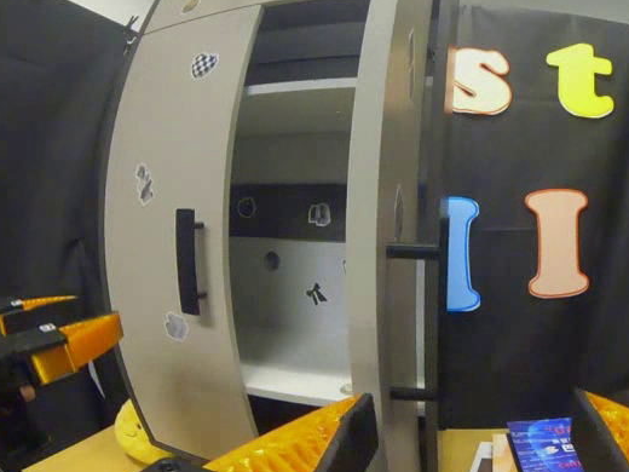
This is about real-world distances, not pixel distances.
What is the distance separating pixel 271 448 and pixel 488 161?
88.9 centimetres

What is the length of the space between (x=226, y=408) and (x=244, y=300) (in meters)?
0.325

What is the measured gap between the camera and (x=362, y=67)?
17.9cm

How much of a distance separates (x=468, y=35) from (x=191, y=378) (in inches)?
42.06

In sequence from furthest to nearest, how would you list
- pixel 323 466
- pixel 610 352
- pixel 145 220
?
pixel 610 352 → pixel 145 220 → pixel 323 466

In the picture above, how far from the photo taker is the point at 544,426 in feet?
1.960

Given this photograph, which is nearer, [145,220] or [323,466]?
[323,466]

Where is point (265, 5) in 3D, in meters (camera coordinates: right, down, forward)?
(-0.107, -0.354, 0.466)

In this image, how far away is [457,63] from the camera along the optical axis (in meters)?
0.867

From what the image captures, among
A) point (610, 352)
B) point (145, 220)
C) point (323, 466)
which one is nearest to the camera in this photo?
point (323, 466)

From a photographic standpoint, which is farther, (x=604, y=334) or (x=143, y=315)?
(x=604, y=334)

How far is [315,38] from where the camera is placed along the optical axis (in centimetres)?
57.5

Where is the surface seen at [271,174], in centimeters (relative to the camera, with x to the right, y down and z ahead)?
(-8.9, -13.1, 76.2)

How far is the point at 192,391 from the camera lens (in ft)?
1.679

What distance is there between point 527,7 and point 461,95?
1.367 ft

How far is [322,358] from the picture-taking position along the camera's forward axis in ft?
2.092

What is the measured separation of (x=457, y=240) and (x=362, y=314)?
2.359ft

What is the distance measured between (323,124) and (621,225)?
74.8cm

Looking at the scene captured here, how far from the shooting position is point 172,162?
0.501 meters

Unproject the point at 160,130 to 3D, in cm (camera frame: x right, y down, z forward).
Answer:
(-23.2, -15.9, 51.0)

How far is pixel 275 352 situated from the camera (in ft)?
2.171

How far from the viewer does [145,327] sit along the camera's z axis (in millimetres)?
518
